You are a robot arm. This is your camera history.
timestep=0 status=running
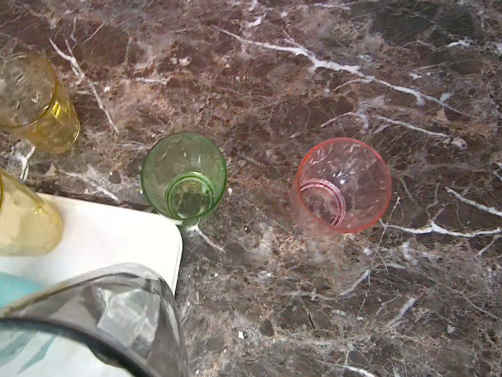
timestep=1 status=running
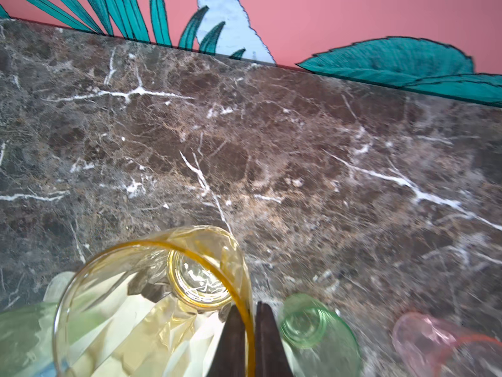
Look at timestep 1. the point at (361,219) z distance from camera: 30.6cm
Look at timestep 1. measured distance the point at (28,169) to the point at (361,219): 55.9cm
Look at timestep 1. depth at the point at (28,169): 36.7cm
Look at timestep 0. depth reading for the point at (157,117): 42.8cm
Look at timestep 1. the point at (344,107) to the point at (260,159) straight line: 15.1cm
